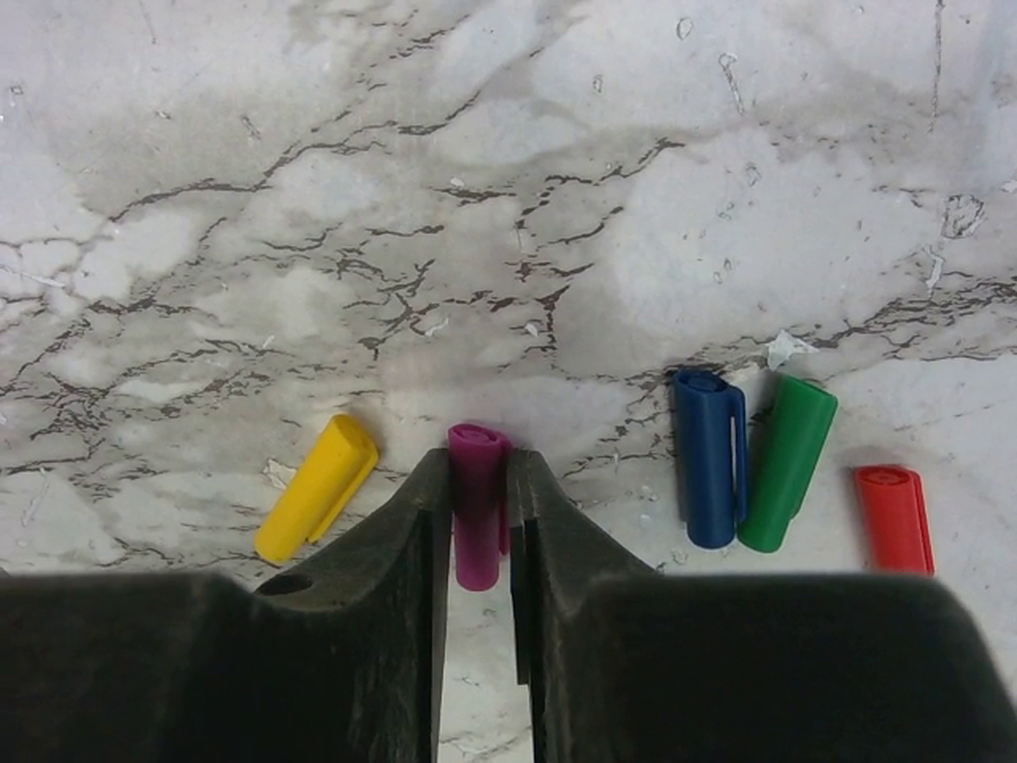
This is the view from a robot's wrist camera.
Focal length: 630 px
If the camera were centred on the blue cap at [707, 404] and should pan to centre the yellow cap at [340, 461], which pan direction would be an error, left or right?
right
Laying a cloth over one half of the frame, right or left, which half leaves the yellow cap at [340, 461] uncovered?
right
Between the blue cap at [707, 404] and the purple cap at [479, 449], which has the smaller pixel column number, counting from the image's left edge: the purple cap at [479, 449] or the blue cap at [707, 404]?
the purple cap
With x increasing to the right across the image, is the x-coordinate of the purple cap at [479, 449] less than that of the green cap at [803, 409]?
yes
